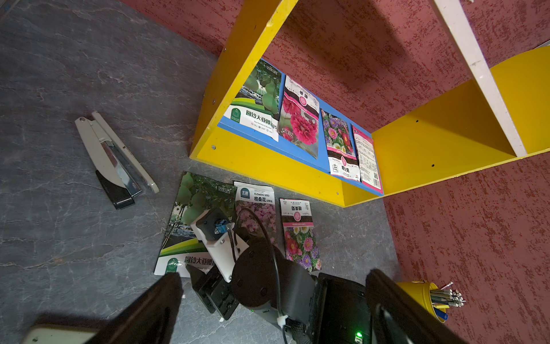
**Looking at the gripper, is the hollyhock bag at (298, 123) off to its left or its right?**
right

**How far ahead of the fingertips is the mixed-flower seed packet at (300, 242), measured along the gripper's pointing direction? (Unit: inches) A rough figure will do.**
about 12 in

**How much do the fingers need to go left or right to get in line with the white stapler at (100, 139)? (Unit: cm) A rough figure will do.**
27 cm to the left

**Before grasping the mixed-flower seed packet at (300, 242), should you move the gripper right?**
yes

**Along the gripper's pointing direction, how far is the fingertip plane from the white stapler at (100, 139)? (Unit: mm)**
about 228 mm

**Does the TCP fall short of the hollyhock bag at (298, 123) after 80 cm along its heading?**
no

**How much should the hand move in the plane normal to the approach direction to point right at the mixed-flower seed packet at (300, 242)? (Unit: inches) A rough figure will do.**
3 in to the right, 12 in down

